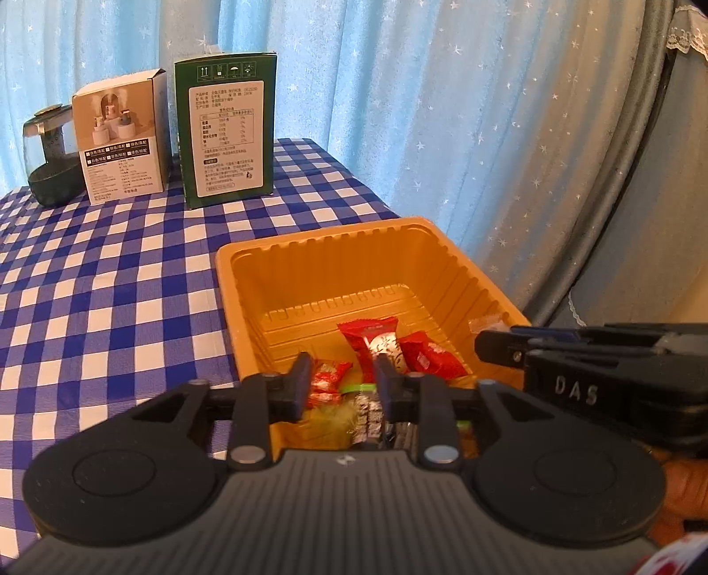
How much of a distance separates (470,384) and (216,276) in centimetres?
26.8

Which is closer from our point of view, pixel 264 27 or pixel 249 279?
pixel 249 279

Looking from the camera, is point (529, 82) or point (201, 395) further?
point (529, 82)

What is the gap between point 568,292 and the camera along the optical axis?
1.045 metres

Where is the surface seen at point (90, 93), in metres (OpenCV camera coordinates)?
(-0.358, -0.262, 0.305)

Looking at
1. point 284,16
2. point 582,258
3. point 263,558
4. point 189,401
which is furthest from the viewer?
point 582,258

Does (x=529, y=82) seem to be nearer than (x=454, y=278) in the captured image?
No

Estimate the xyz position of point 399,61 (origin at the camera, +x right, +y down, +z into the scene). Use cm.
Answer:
(12.3, -48.7, 61.7)

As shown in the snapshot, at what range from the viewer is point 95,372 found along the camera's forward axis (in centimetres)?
21.9

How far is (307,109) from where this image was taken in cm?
65.3

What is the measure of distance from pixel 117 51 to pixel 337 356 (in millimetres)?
807

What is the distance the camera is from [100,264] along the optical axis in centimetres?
31.1

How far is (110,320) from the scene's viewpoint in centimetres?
26.1

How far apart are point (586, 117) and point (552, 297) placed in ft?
2.231

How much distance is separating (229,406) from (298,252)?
0.681ft

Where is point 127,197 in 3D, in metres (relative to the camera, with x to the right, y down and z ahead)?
(-0.342, -0.129, 0.428)

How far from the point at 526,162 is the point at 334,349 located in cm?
93.6

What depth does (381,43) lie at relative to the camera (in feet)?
1.964

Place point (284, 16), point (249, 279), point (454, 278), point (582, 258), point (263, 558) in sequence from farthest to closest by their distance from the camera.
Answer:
1. point (582, 258)
2. point (284, 16)
3. point (454, 278)
4. point (249, 279)
5. point (263, 558)

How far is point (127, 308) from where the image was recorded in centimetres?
27.5

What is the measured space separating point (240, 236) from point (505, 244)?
0.996 metres

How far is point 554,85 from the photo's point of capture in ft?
2.281

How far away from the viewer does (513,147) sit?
2.743ft
